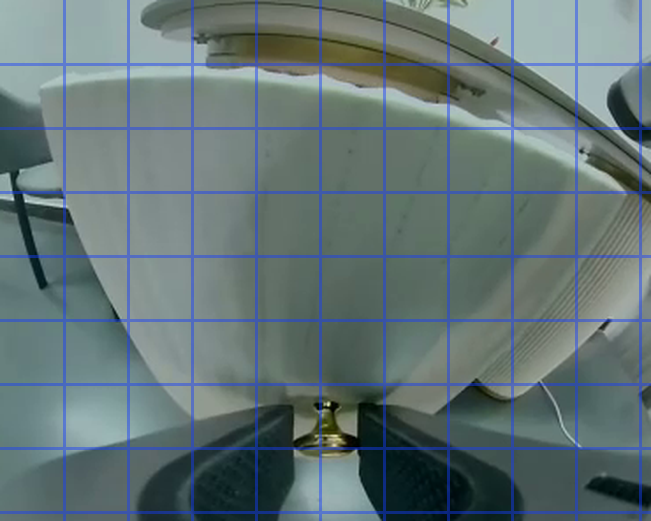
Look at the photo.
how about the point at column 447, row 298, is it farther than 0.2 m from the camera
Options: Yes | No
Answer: No
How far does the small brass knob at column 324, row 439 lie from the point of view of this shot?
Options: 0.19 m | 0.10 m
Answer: 0.10 m
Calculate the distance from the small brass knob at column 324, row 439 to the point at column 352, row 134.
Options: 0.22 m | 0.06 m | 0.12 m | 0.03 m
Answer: 0.12 m
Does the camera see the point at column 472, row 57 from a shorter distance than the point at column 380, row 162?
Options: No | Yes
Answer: No
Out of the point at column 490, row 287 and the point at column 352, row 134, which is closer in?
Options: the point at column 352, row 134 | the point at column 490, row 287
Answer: the point at column 352, row 134
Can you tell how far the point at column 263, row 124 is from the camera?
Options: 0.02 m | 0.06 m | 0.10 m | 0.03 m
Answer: 0.06 m
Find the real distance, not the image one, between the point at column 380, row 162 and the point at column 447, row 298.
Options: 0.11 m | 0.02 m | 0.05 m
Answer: 0.05 m
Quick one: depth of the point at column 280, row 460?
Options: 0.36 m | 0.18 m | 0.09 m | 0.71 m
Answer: 0.09 m
